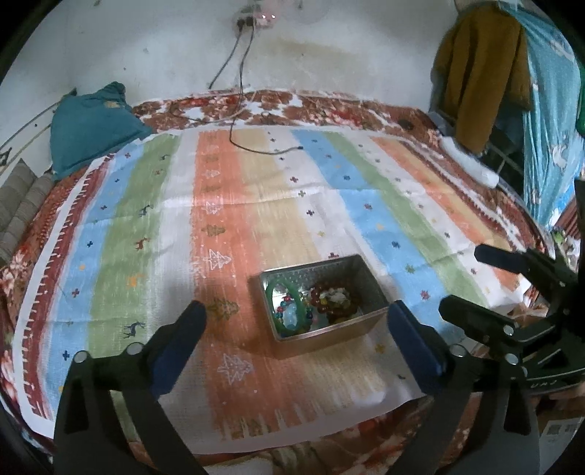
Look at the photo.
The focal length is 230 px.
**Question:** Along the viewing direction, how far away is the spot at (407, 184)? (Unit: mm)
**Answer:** 600 mm

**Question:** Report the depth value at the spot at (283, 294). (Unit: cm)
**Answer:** 30.6 cm

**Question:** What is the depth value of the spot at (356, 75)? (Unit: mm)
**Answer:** 925 mm

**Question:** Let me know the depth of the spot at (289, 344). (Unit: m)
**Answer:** 0.210 m

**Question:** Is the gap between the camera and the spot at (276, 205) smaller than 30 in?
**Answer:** yep

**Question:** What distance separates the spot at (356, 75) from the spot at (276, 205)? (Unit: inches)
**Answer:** 39.7 in

